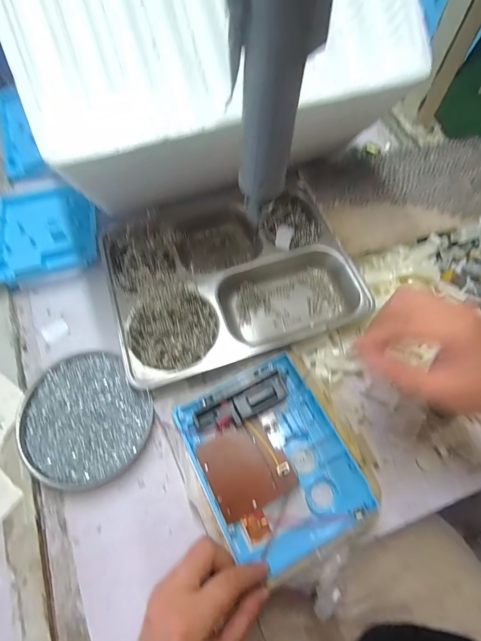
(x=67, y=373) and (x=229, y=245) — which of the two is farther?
(x=229, y=245)

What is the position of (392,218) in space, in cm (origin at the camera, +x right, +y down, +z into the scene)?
(19.5, -13.1, 45.2)

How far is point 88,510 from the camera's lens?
1.150 ft

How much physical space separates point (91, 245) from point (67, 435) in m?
0.237

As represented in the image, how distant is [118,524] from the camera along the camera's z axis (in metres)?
0.349

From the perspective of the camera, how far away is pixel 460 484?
356 millimetres

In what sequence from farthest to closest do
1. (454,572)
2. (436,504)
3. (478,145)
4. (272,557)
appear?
1. (478,145)
2. (454,572)
3. (436,504)
4. (272,557)

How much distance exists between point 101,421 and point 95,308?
140mm

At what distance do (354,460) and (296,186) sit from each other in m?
0.347

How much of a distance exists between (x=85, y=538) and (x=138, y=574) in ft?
0.203

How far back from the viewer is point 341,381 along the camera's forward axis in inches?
15.64

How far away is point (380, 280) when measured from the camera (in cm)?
42.6

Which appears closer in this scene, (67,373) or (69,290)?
(67,373)

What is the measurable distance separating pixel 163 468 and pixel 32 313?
25.0cm

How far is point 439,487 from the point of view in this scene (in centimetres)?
35.7

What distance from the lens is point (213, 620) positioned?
25.5cm

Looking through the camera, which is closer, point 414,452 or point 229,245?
point 414,452

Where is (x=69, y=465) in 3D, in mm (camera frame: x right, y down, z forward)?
(-172, 146, 355)

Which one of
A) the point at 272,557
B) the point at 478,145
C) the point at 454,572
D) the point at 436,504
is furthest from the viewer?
the point at 478,145

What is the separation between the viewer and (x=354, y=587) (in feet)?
1.244

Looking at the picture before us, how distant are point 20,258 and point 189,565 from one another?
15.91 inches

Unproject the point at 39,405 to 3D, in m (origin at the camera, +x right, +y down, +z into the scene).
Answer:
(-0.213, 0.090, 0.375)

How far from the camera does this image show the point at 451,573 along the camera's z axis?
0.388 meters
